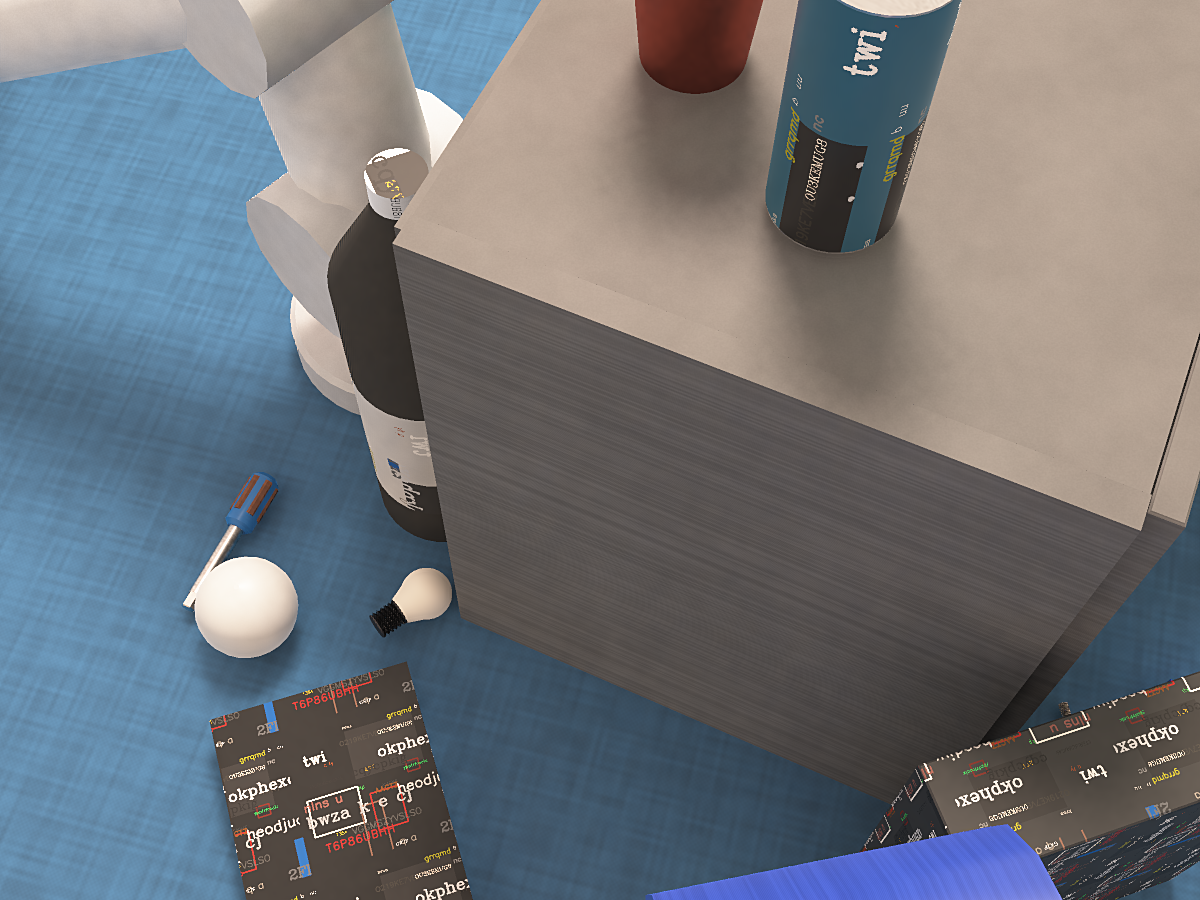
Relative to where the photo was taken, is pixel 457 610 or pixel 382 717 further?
pixel 457 610

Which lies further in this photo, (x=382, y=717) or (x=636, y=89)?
(x=382, y=717)

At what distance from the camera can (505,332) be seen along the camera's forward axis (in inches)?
23.73

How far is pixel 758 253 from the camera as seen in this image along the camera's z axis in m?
0.583

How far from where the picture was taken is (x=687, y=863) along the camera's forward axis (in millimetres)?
849

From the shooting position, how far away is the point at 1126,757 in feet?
1.993

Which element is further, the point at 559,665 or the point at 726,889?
the point at 559,665

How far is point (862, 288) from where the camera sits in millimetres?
576

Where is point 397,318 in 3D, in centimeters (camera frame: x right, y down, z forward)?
(-10.0, -6.5, 73.4)

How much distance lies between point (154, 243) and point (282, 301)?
0.354 feet

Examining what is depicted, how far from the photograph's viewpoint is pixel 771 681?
789 millimetres

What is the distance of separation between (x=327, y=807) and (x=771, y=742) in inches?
10.14

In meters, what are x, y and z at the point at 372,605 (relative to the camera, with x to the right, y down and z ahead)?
(-0.142, 0.097, 0.923)

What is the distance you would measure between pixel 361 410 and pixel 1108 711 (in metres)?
0.436

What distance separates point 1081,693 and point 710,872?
254 mm

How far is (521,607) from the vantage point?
0.859 metres

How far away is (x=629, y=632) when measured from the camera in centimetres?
81.8
